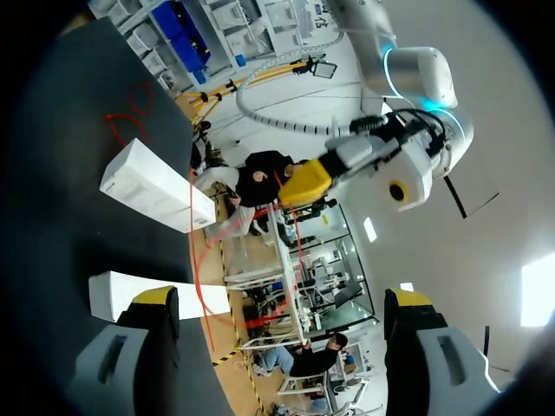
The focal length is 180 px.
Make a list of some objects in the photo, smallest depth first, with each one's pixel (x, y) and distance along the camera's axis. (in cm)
1. white box: [137, 178], 23.0 cm
2. white box: [166, 79], 119.0 cm
3. white table: [284, 272], 171.7 cm

